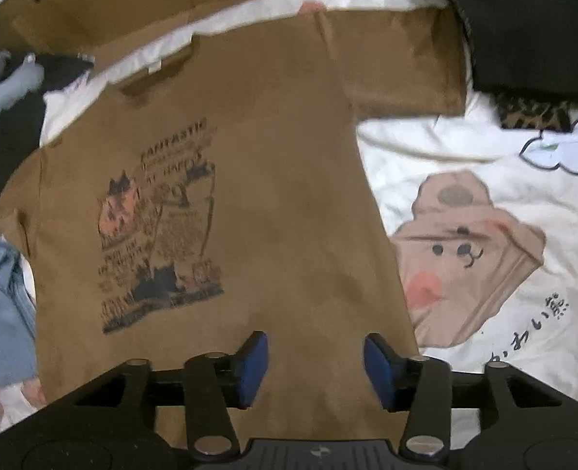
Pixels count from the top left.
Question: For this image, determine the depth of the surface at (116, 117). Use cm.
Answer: 54.5 cm

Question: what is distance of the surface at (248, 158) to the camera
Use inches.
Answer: 16.8 in

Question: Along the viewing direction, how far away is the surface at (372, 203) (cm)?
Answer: 36.0 cm

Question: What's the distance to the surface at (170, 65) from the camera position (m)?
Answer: 0.537 m

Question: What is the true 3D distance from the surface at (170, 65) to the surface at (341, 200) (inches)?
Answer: 15.5 in

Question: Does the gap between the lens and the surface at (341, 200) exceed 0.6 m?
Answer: no

